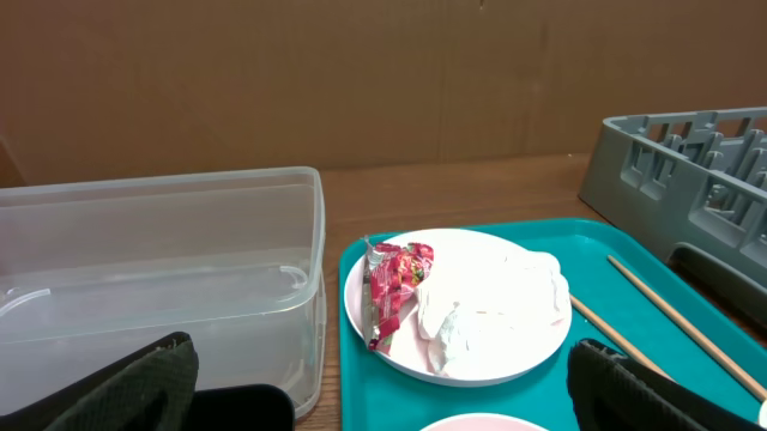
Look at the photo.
Question: The pale plate near (459, 240) — how far ahead of the fingertips along the approach axis?
(A) 28 cm
(B) 15 cm
(C) 51 cm
Answer: A

Question: In which direction and by how much should the end effector translate sideways to align with the pale plate near (459, 240)?
(A) 8 cm to the left
(B) 8 cm to the right
Answer: B

